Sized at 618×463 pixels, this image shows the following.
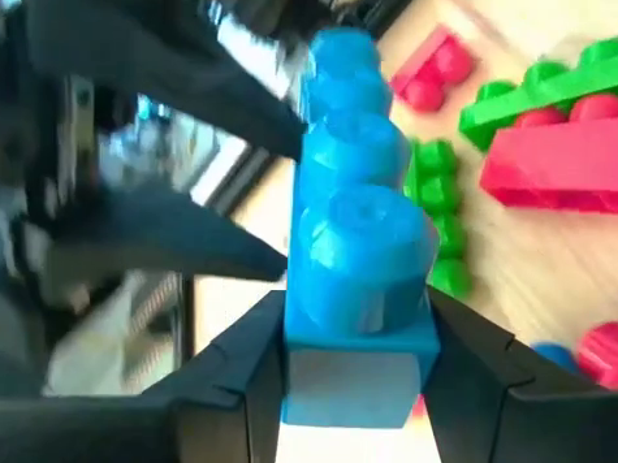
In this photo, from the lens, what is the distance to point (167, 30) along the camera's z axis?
4.80 inches

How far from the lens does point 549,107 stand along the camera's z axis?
0.772 feet

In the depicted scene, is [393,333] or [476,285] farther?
[476,285]

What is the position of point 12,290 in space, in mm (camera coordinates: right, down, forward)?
(-102, 20, 144)

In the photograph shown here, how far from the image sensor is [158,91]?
0.355ft

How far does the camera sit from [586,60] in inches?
8.98

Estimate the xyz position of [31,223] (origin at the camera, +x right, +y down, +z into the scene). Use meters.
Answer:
(-0.090, -0.003, 0.136)

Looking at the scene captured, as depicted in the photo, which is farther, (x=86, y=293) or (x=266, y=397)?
(x=86, y=293)

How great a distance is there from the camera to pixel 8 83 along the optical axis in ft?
0.39

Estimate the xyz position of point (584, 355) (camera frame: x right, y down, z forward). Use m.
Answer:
(0.119, 0.053, 0.178)

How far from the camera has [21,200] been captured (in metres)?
0.13

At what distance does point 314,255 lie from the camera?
74 mm

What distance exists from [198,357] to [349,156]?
52 mm

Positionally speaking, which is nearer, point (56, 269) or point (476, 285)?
point (56, 269)

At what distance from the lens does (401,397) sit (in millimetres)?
88

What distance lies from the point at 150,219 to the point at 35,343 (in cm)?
6.0

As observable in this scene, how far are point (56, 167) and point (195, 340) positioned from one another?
45.5 centimetres

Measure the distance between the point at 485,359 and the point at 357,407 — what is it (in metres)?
0.04

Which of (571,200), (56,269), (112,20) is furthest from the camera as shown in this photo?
(571,200)

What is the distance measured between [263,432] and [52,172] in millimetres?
116

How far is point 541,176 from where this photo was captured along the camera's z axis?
0.22 metres

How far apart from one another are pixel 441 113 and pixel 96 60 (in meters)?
0.30

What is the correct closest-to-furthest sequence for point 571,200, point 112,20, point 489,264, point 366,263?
point 366,263, point 112,20, point 571,200, point 489,264
